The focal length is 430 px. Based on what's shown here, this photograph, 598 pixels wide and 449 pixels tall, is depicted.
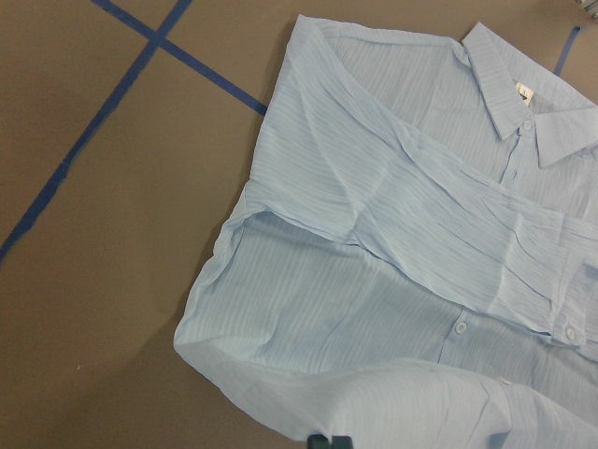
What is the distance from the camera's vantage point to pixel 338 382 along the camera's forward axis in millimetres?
222

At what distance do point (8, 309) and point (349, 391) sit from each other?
270 mm

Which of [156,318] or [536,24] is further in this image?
[536,24]

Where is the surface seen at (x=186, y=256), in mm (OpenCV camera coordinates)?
(-97, 26, 374)

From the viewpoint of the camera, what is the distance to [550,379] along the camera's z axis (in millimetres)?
489

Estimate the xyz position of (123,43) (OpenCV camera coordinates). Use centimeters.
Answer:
(-15.2, -15.9, 37.5)

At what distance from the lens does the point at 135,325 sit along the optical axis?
35.5 cm

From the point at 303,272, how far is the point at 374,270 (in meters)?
0.074

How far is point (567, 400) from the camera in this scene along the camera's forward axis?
1.616 ft

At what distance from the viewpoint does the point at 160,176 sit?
0.374 metres

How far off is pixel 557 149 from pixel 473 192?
146 millimetres

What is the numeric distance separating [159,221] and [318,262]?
148mm

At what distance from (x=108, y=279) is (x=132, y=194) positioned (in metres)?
0.072

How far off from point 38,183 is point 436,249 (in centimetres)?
37.1

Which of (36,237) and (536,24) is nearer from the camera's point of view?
(36,237)

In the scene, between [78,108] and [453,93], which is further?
[453,93]

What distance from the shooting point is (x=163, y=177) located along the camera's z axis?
1.229 ft

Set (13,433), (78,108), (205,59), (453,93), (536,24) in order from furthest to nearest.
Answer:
(536,24) → (453,93) → (205,59) → (78,108) → (13,433)

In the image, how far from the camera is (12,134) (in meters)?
0.340

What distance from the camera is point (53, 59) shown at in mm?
355

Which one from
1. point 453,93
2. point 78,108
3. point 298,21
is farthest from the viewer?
point 453,93

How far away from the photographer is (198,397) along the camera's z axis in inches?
14.37

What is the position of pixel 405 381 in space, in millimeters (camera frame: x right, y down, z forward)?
(60, 87, 245)
